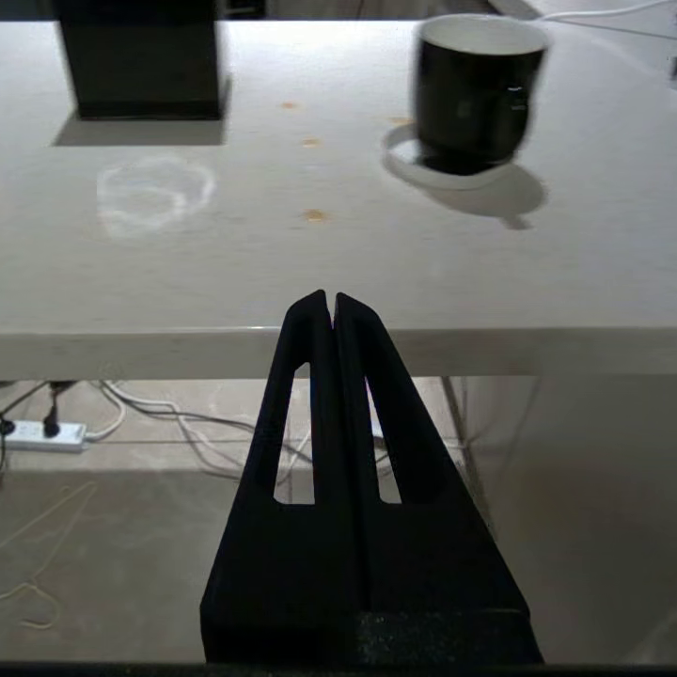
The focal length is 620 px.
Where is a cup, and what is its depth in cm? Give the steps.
Location: (475, 93)
Edges: (413, 90), (530, 100)
Span in the image = sqrt((530 - 413)**2 + (100 - 90)**2) = 117 px
True span ~ 8.0 cm
Distance = focal length * true span / span in the image = 620 * 8.0 / 117 = 42.4 cm
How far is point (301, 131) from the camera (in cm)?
53.3
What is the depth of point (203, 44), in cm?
50.2
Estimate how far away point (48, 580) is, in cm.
112.6
